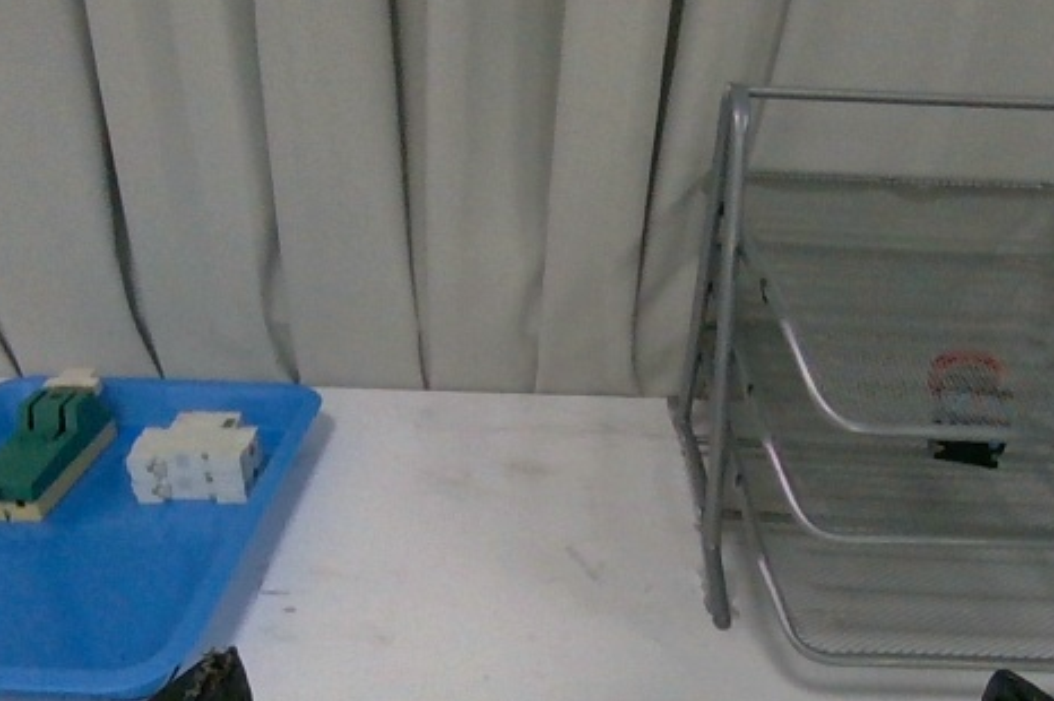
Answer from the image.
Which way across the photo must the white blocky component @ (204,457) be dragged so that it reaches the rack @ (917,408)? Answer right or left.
Right
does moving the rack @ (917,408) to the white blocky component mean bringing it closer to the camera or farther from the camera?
Farther
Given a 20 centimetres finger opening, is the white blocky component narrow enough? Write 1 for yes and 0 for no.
1
